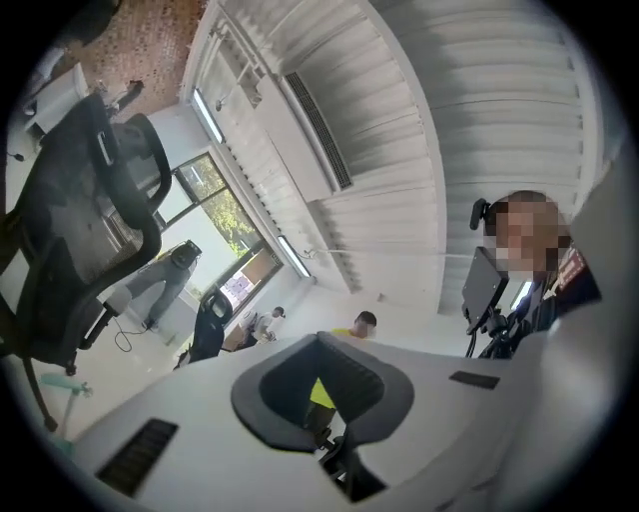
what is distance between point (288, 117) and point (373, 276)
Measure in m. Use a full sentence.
A straight line from point (288, 117) to point (373, 276) would be 3.90 metres long.
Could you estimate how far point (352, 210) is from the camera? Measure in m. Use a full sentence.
The distance between the lens and point (352, 210) is 2.88 metres.
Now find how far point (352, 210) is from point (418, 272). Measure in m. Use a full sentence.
A straight line from point (418, 272) to point (352, 210) would be 1.96 metres long.
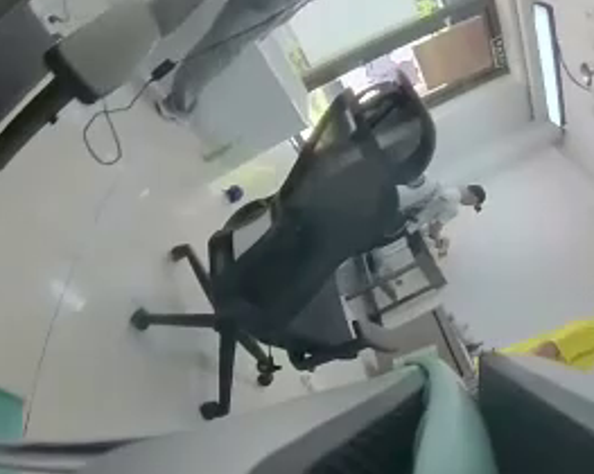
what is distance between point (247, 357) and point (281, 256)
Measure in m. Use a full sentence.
A straight line from point (247, 357) to point (281, 256) would be 1.17 metres long.
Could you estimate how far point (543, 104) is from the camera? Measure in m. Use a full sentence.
The distance between the lens and point (543, 104) is 4.13 metres.
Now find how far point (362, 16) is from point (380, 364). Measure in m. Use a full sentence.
A straight line from point (380, 364) to point (362, 16) would be 4.28 metres long.
